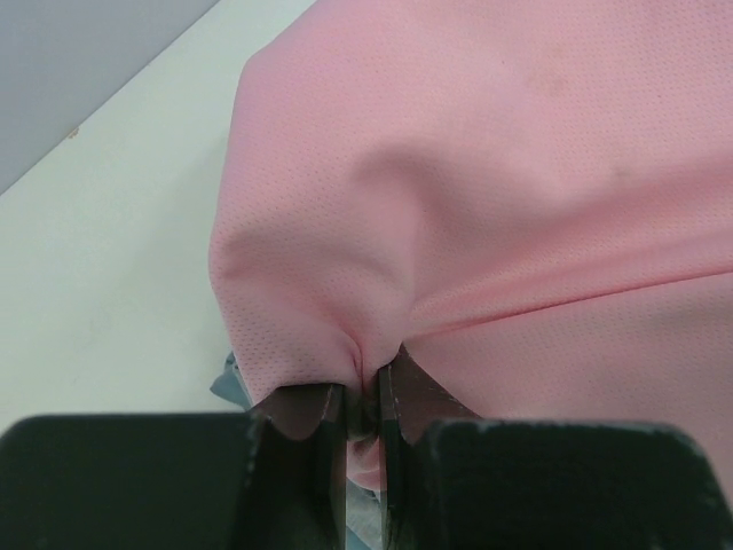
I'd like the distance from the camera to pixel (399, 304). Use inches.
Approximately 4.8 in.
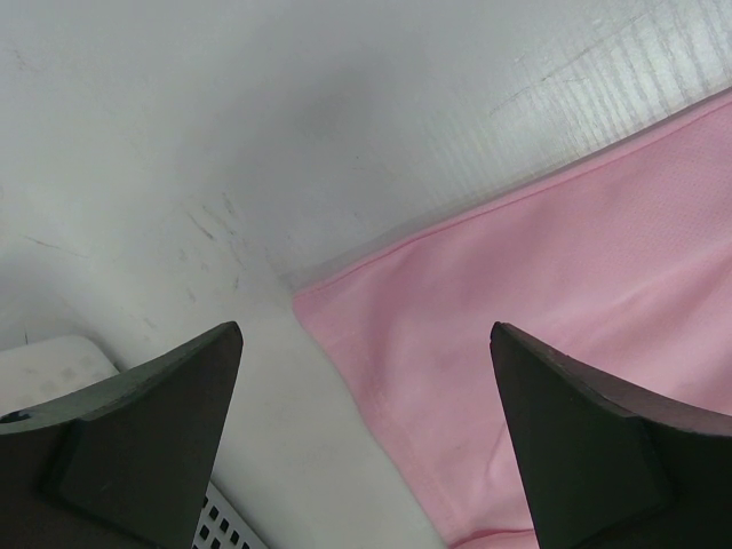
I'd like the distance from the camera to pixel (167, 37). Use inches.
Approximately 7.3 in.
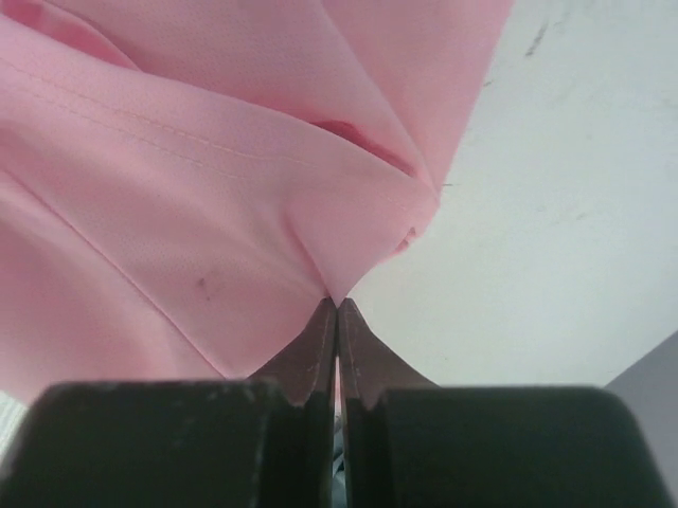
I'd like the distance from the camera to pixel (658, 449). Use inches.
Approximately 14.2 in.
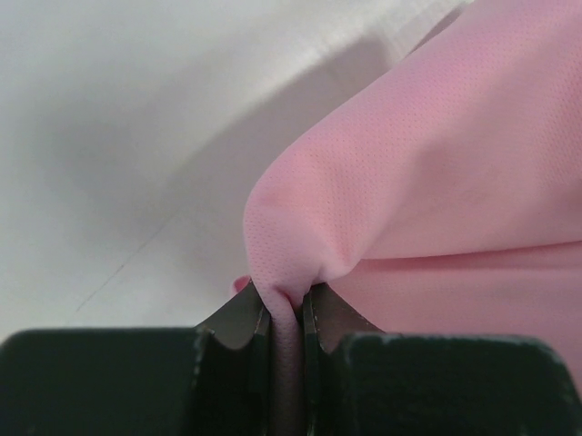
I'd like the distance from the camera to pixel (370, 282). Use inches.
Approximately 6.7 in.
